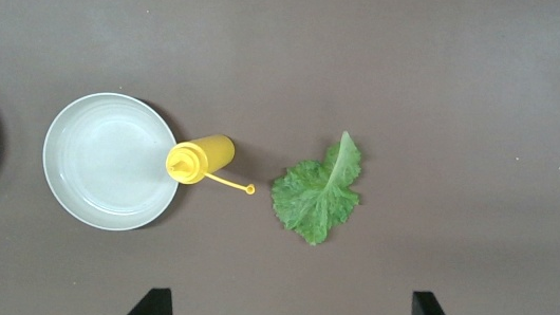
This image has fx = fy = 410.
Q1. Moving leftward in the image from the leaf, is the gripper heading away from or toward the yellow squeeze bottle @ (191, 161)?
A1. toward

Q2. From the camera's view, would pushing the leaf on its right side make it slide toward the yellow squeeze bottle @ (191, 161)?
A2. yes

